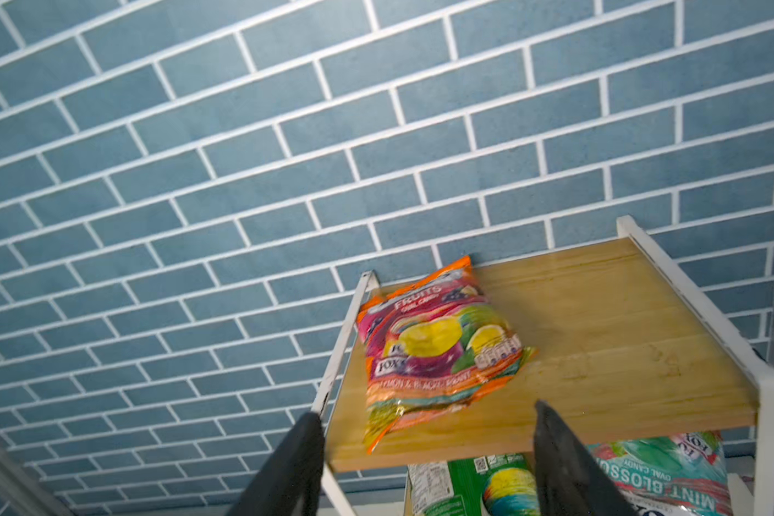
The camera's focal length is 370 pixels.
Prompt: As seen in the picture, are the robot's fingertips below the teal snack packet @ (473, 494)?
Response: no

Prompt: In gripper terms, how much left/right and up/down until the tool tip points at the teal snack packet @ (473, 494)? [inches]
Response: right: 2.1 inches; down: 11.9 inches

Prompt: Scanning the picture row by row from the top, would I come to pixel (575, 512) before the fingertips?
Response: no

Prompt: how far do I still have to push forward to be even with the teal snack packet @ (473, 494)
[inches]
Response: approx. 5.7 inches

